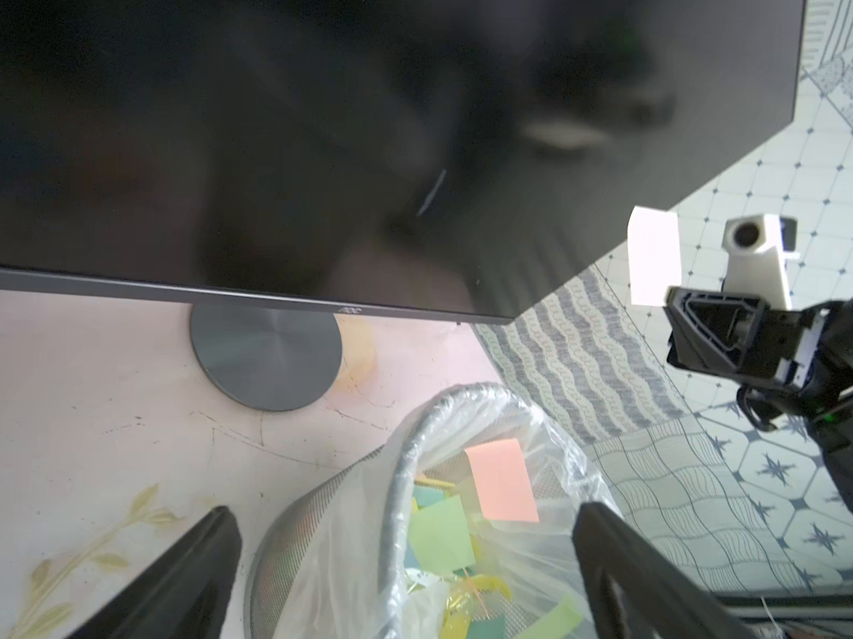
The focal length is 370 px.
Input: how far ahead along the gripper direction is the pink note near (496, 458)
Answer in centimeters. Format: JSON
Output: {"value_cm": 17.1}
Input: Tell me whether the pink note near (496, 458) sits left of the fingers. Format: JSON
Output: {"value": false}
